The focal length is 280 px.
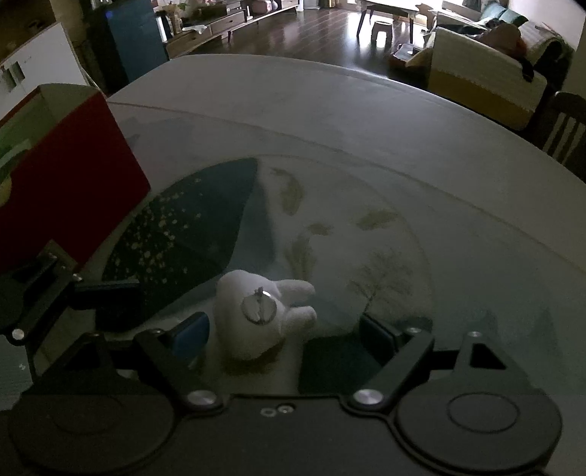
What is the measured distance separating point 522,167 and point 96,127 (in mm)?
409

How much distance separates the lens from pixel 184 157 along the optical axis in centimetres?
25.3

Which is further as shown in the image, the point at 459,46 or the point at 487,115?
the point at 487,115

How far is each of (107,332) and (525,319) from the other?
0.309m

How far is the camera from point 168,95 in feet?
1.106

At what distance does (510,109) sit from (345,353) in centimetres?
174.6

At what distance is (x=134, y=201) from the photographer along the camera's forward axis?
220 mm

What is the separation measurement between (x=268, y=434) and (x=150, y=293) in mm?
164

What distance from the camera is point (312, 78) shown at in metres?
0.330

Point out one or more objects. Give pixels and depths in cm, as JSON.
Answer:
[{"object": "red box", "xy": [65, 181], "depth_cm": 15.0}, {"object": "white plush toy", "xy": [260, 314], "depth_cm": 14.2}, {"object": "counter", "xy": [368, 124], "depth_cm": 26.7}]

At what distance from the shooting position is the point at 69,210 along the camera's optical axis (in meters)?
0.163

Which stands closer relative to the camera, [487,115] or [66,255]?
[66,255]

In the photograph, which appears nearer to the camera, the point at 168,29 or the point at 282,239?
the point at 282,239

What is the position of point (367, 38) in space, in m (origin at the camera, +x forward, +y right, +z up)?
(2.449, 0.819, 2.183)

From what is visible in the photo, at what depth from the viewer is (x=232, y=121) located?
281 millimetres

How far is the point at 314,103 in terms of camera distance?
0.293 m

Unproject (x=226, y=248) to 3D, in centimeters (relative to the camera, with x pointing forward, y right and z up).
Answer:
(19.6, -4.7, -0.7)

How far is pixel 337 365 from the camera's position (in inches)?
5.90
